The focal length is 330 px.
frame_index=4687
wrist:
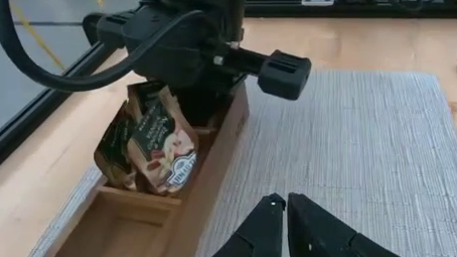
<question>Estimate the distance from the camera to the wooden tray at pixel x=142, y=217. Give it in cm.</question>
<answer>25.8</answer>
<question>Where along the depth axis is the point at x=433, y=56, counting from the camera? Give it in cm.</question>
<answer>39.8</answer>
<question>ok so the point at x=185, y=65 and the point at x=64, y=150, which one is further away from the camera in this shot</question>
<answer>point at x=64, y=150</answer>
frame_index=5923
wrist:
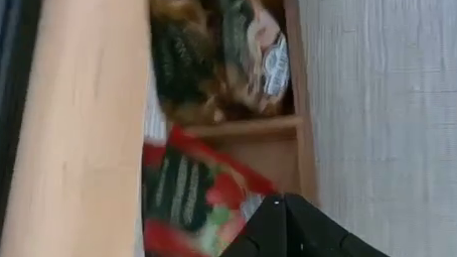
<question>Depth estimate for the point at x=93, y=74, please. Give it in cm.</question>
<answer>25.9</answer>
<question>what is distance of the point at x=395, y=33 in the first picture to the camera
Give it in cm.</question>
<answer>44.9</answer>
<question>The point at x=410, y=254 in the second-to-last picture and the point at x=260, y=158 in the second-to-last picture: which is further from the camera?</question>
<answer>point at x=260, y=158 in the second-to-last picture</answer>
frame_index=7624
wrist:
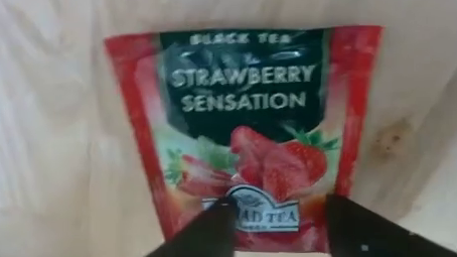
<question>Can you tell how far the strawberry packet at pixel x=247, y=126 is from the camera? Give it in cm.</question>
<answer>9.0</answer>
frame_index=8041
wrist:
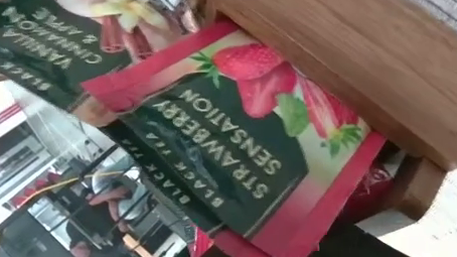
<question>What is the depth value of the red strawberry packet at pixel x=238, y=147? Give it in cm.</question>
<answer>7.6</answer>
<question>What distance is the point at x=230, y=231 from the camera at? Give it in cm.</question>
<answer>6.8</answer>
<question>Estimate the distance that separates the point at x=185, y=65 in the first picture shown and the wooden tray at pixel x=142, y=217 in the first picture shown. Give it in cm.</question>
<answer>12.8</answer>
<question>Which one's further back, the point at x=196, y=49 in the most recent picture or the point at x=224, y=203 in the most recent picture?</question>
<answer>point at x=196, y=49 in the most recent picture</answer>
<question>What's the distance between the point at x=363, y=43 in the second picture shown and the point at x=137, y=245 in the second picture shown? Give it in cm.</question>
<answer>20.3</answer>
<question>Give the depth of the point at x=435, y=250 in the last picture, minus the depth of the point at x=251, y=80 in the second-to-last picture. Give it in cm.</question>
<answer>9.1</answer>
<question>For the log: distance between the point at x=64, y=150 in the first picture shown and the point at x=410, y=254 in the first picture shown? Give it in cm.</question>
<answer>34.5</answer>
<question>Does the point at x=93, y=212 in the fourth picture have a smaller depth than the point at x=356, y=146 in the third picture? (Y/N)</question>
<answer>N</answer>
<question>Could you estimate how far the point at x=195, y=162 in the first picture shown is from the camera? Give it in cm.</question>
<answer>25.6</answer>
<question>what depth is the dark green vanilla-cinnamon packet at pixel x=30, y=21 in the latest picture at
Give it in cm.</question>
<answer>9.2</answer>
